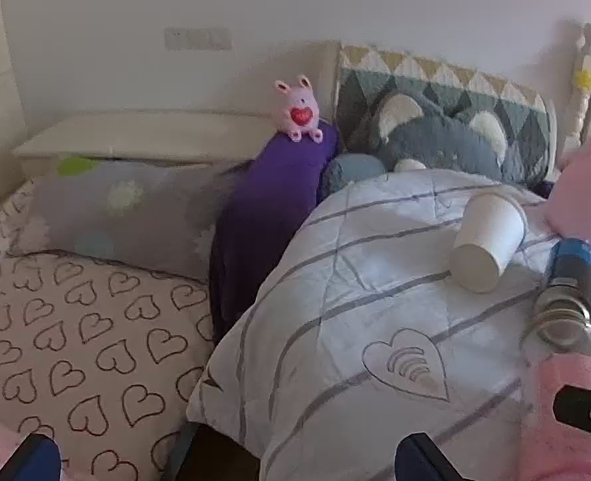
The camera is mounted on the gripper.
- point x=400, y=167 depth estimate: 98 centimetres
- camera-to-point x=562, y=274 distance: 31 centimetres
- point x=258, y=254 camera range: 69 centimetres
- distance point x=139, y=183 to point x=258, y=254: 51 centimetres
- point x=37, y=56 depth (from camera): 141 centimetres
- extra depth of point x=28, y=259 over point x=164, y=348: 21 centimetres
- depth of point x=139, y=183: 102 centimetres
